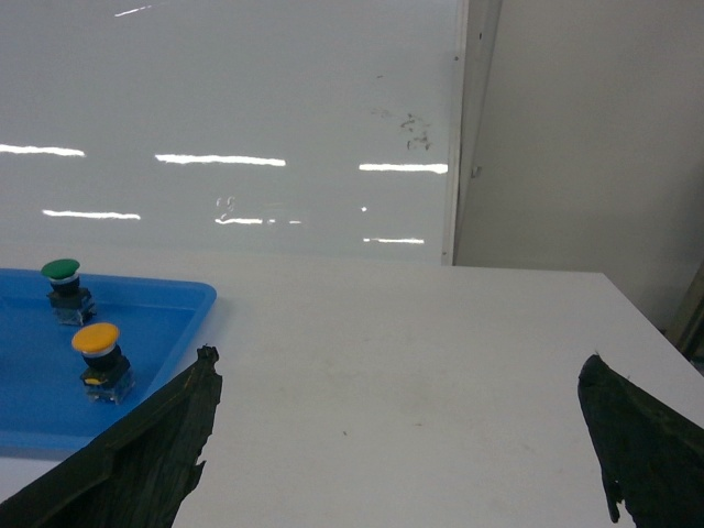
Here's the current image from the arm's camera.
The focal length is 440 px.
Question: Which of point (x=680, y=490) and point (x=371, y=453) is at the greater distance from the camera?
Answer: Point (x=371, y=453).

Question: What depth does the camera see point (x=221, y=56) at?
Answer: 67.9 cm.

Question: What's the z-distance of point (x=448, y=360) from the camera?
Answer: 52.6 cm.

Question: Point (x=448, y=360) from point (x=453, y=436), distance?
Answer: 11.1 cm.

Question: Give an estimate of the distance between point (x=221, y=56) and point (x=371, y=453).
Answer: 61.4 cm.

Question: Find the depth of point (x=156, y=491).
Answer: 7.6 cm.

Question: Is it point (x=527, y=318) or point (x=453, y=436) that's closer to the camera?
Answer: Point (x=453, y=436).

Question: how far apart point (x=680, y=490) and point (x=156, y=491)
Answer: 8.8 cm.

